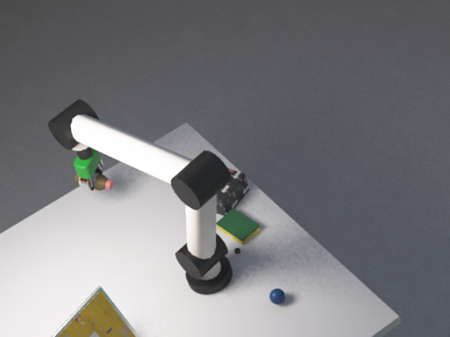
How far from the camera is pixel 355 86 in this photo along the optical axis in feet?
13.46

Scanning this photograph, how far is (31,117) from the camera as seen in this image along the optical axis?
448.2 centimetres

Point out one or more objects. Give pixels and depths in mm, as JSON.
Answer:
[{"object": "ball", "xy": [277, 296], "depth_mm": 2341}]

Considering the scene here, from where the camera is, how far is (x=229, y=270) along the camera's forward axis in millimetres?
2447

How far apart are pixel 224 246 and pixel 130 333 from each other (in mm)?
341

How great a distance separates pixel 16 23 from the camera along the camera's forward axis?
203.26 inches

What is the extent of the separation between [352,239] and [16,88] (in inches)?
84.17

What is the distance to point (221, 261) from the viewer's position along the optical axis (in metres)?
2.47

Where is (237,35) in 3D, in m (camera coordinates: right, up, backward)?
(0.064, 0.688, -4.596)

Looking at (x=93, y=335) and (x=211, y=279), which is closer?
(x=93, y=335)

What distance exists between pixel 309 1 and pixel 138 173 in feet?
7.04

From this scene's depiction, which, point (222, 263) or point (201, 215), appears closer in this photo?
point (201, 215)

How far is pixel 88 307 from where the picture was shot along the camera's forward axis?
226.9cm

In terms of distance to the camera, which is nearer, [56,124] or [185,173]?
[185,173]

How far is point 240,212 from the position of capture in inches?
102.69

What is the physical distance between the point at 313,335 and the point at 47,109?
8.513 feet

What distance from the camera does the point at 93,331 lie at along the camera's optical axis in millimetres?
2279

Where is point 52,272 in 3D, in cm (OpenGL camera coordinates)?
(-51.1, -30.7, -263.6)
